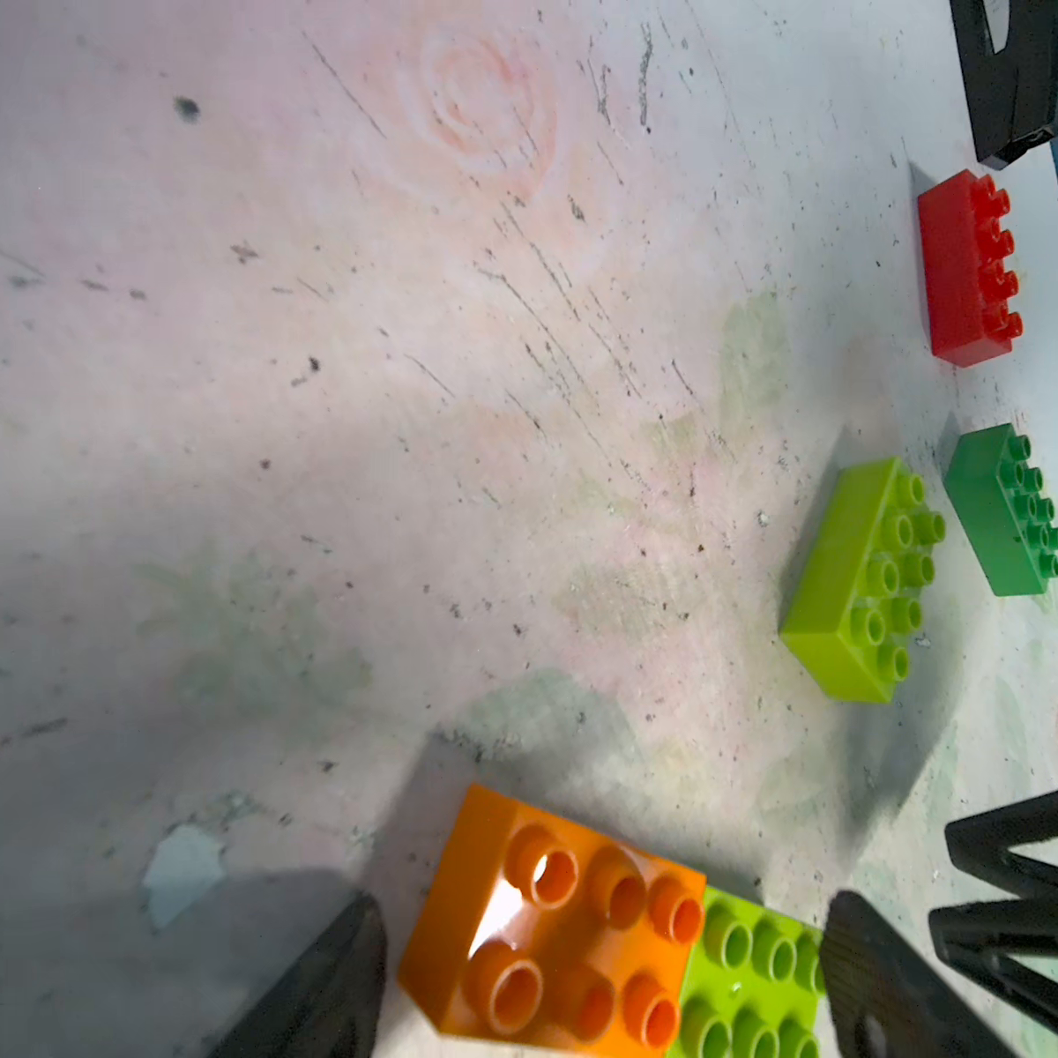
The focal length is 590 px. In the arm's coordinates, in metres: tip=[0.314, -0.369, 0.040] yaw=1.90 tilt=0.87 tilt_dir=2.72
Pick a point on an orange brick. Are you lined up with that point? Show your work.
Orange brick: at (556, 931)
Going straight down, the gripper lands at: (589, 893)
Offset right in the image ~ -0.006 m
Offset up in the image ~ -0.004 m
Image right, in the arm's axes = (cos(yaw), sin(yaw)) = (cos(1.90), sin(1.90)) = (-0.323, 0.946)
Image up, in the arm's axes = (-sin(yaw), cos(yaw)) = (-0.946, -0.323)
Move = offset right * image right + offset up * image up = -0.006 * (-0.323, 0.946) + (-0.004) * (-0.946, -0.323) = (0.006, -0.004) m
Goal = tip + move = (0.314, -0.369) + (0.006, -0.004) = (0.320, -0.373) m
Length of the move = sqrt(0.006**2 + (-0.004)**2) = 0.007 m
Lined up (within 0.02 m)? 0.007 < 0.02, so yes
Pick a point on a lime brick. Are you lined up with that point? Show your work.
Lime brick: at (856, 611)
Going straight down, the gripper lands at: (589, 893)
Offset right in the image ~ 0.088 m
Offset up in the image ~ 0.046 m
Image right, in the arm's axes = (cos(yaw), sin(yaw)) = (cos(1.90), sin(1.90)) = (-0.323, 0.946)
Image up, in the arm's axes = (-sin(yaw), cos(yaw)) = (-0.946, -0.323)
Move = offset right * image right + offset up * image up = 0.088 * (-0.323, 0.946) + 0.046 * (-0.946, -0.323) = (-0.072, 0.068) m
Goal = tip + move = (0.314, -0.369) + (-0.072, 0.068) = (0.242, -0.301) m
Length of the move = sqrt((-0.072)**2 + 0.068**2) = 0.099 m
Lined up (within 0.02 m)? 0.099 >= 0.02, so no
